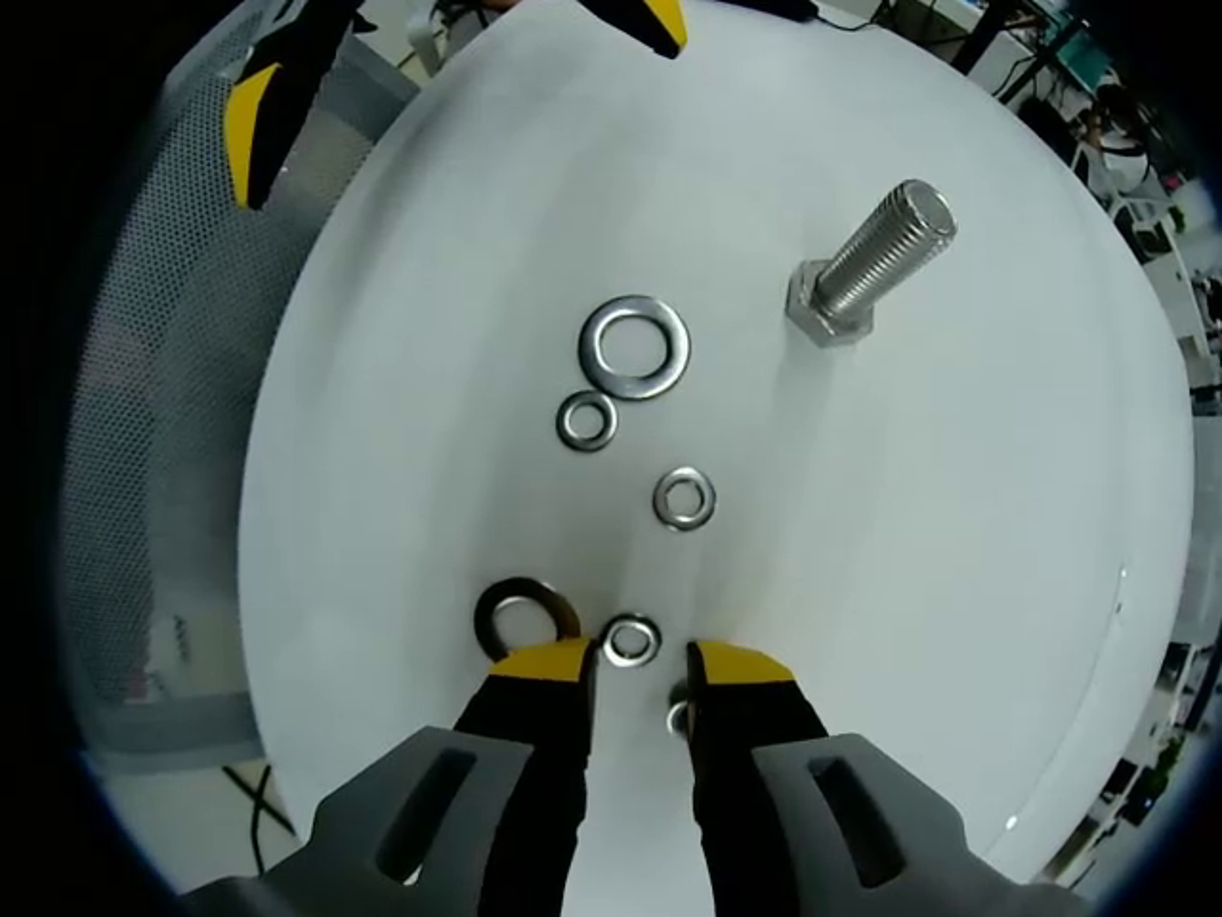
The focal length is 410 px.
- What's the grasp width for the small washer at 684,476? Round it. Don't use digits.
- two centimetres
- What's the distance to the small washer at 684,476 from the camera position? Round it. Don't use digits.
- twelve centimetres
